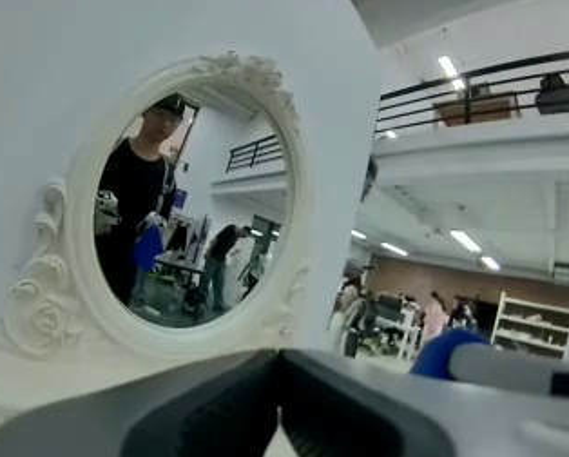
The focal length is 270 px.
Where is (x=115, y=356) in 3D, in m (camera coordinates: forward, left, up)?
(0.370, 0.268, -0.208)

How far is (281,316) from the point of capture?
60.0 cm

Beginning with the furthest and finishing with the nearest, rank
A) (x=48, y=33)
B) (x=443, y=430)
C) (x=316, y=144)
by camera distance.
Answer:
1. (x=316, y=144)
2. (x=48, y=33)
3. (x=443, y=430)

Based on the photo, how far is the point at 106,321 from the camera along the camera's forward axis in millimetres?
364

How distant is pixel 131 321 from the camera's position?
0.391 meters

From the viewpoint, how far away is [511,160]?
5.925 ft

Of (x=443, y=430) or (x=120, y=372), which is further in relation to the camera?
(x=120, y=372)

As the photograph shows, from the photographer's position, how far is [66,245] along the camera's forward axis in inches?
13.07

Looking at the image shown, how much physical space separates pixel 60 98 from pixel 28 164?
114mm

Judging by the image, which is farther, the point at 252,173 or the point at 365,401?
the point at 252,173

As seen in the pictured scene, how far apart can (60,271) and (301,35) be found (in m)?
0.724

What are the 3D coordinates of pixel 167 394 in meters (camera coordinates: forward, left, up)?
(0.067, 0.033, -0.048)

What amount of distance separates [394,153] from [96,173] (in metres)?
2.784

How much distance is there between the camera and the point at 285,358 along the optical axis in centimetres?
10.2

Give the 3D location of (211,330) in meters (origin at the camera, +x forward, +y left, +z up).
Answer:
(0.498, 0.140, -0.199)

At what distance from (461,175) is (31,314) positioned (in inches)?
109.46

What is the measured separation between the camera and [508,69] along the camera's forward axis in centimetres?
207.4

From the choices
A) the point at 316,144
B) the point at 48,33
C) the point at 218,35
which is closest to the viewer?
the point at 48,33

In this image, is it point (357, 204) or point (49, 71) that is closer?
point (49, 71)

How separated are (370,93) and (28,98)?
0.879 metres

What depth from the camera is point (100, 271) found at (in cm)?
36.5

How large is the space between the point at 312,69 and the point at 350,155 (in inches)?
9.95

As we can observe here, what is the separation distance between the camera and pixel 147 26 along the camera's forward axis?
384 mm
